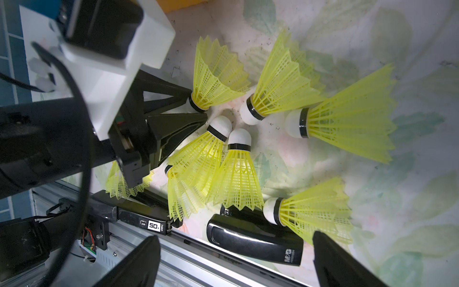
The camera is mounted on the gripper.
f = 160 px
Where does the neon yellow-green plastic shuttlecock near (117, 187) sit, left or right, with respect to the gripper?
left
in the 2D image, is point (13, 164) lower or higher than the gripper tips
higher
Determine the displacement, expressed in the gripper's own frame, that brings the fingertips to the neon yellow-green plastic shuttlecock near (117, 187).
17.8 centimeters to the left, 7.4 centimeters down, 13.3 centimeters forward
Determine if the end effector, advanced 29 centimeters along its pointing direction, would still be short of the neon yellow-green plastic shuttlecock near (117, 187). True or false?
false
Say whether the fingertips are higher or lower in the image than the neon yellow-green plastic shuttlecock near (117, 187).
lower
